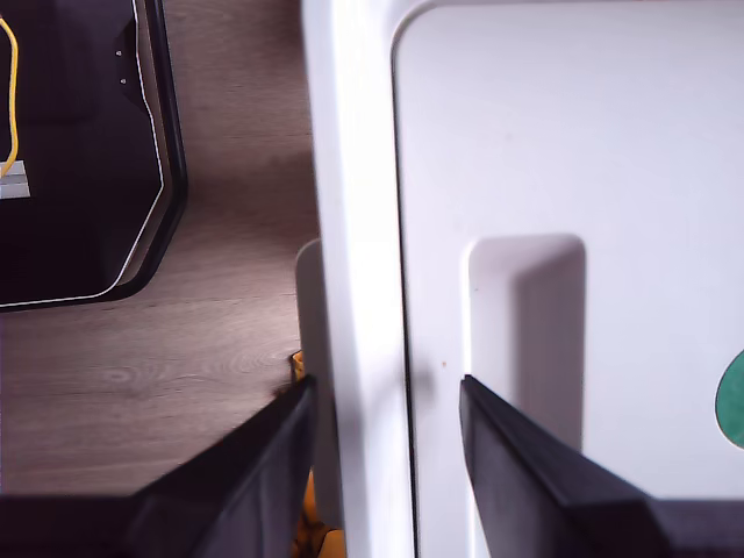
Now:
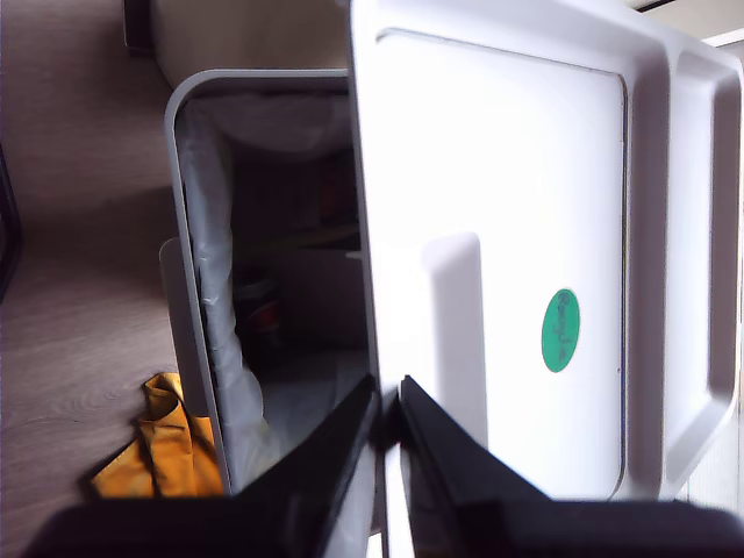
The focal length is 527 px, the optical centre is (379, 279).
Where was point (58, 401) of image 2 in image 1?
[209, 361]
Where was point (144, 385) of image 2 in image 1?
[292, 357]
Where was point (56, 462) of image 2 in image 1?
[201, 421]
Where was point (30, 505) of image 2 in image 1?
[174, 459]
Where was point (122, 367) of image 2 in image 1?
[271, 336]
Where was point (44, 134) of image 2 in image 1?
[218, 82]
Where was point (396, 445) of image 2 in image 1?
moved
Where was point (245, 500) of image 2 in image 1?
on the gripper
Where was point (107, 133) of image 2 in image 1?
[279, 83]
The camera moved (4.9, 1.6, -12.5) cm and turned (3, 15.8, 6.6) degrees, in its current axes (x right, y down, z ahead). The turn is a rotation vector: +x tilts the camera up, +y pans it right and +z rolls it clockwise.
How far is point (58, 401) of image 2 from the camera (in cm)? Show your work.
Match in image 1: (209, 361)
Lens distortion: small
Corrected for the turn = (209, 361) rotated by (-3, -15.8, -6.6) degrees = (40, 435)
Shift in y = 435 - 401 = 34 px
Pixels from centre = 435 - 279 = 156 px
Depth = (focal length * move down - pixels from centre * move ahead) / shift = (527 * 1.6 - 156 * (-12.5)) / 34 = (843.2 - (-1950)) / 34 = 2793.2 / 34 = 82.2 cm
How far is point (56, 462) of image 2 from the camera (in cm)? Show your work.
Match in image 1: (201, 421)
Lens distortion: small
Corrected for the turn = (201, 421) rotated by (-3, -15.8, -6.6) degrees = (36, 506)
Shift in y = 506 - 462 = 44 px
Pixels from centre = 506 - 279 = 227 px
Depth = (focal length * move down - pixels from centre * move ahead) / shift = (527 * 1.6 - 227 * (-12.5)) / 44 = (843.2 - (-2837.5)) / 44 = 3680.7 / 44 = 83.7 cm
